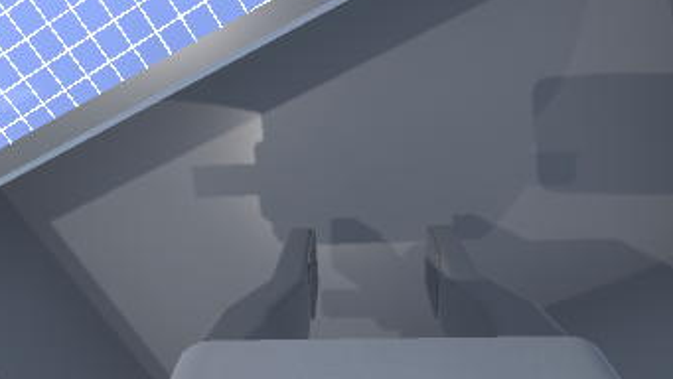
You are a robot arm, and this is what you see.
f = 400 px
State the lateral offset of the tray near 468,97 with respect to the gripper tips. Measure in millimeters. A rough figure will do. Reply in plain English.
34 millimeters to the right, approximately.
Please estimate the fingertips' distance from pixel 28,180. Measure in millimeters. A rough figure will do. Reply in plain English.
I estimate 130 millimeters.
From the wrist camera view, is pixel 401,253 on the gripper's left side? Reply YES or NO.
NO
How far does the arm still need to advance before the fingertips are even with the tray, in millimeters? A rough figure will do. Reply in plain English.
24 millimeters forward.
